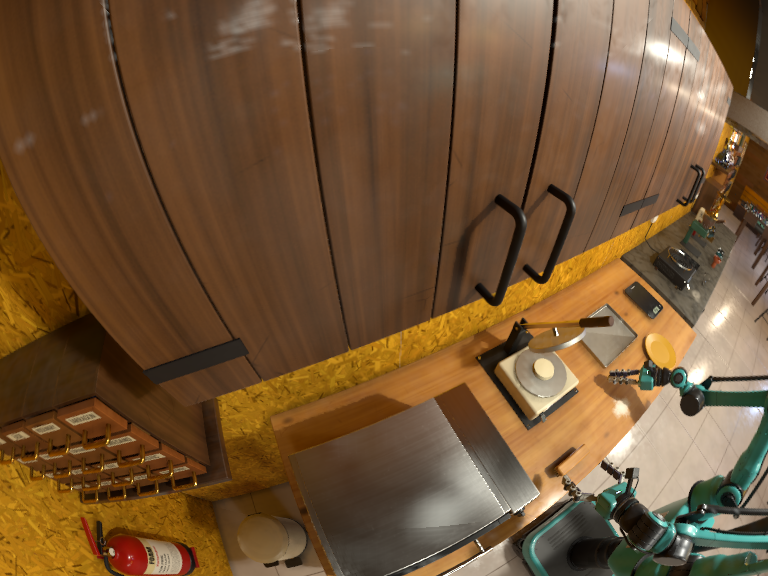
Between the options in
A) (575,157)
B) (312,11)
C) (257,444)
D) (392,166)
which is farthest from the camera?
(257,444)

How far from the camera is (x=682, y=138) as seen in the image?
388 mm

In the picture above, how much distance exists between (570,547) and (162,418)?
174.7 cm

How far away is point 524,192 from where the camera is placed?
0.961 ft

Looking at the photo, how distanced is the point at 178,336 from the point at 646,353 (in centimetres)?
152.1

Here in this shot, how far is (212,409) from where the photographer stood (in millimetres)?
673

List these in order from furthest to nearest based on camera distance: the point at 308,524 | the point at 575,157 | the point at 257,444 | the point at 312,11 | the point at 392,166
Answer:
the point at 257,444 → the point at 308,524 → the point at 575,157 → the point at 392,166 → the point at 312,11

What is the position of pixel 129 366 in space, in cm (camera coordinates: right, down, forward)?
(-46.5, 14.3, 41.1)

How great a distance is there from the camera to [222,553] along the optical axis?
107.0 cm

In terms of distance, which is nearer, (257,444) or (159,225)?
(159,225)

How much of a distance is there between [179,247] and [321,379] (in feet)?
2.478

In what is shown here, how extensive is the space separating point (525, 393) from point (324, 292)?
826mm

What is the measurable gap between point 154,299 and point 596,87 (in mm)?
463

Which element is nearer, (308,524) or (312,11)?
(312,11)

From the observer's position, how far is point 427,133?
0.200m

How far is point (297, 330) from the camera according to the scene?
0.910 ft

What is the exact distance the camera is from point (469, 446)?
1.885 ft

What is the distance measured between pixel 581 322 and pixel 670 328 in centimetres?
98.2

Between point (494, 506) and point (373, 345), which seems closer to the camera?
point (494, 506)

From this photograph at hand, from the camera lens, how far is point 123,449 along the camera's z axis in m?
0.368

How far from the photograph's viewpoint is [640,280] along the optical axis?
1.270 m

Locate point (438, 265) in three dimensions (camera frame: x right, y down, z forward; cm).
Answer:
(5.5, -2.3, 30.5)

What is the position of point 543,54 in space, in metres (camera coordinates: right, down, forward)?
(0.135, -0.198, 0.182)
